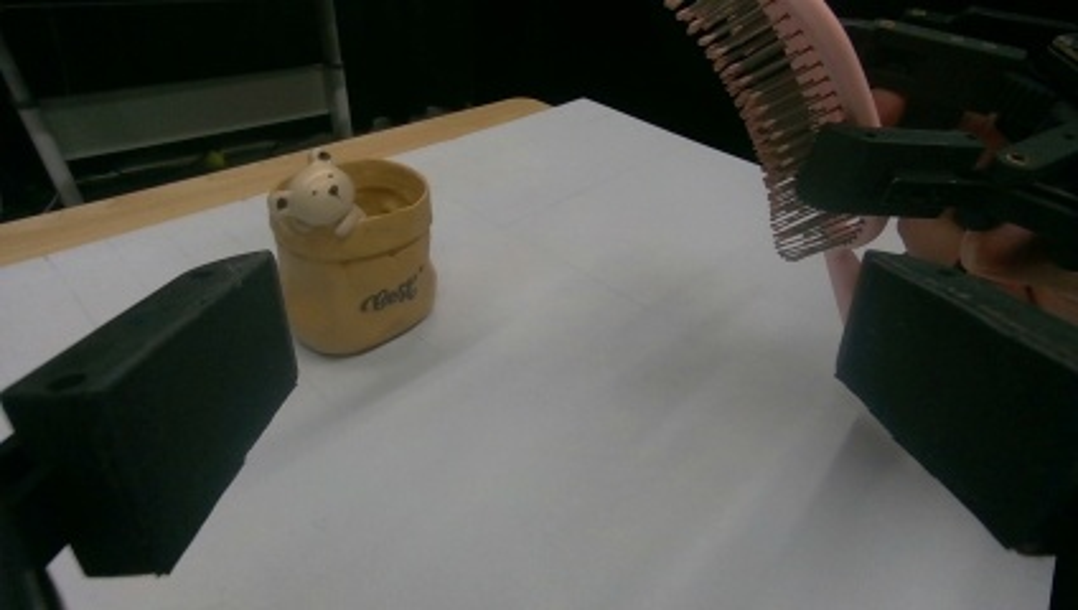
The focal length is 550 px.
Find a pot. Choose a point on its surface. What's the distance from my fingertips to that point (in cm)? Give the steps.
Where the fingertips would meet: pixel (564, 281), depth ≈ 10.8 cm
Pot: pixel (354, 260), depth ≈ 25.8 cm
Forward = object depth - fingertip depth = 25.8 - 10.8 = 15.0 cm
Right of the fingertips ≈ -9.1 cm
Down from the fingertips ≈ -1.7 cm
Total distance = √(forward² + right² + down²) = √(15.0² + (-9.1)² + (-1.7)²) = 17.6 cm
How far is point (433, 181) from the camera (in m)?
0.459
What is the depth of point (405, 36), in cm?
221.0
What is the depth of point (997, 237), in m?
0.160
